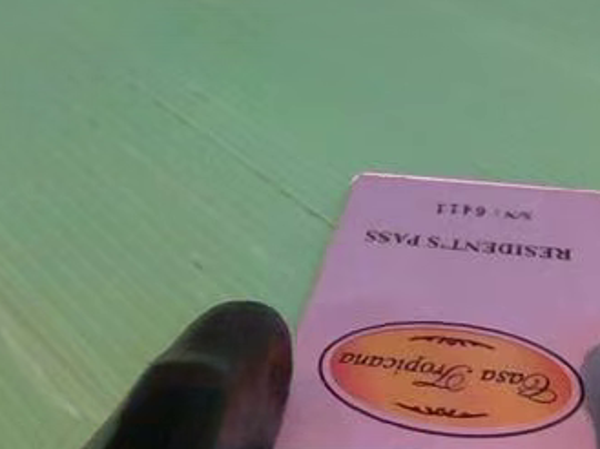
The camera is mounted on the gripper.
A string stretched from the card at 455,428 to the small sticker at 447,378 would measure 1 centimeter.
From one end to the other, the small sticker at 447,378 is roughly 4 centimeters.
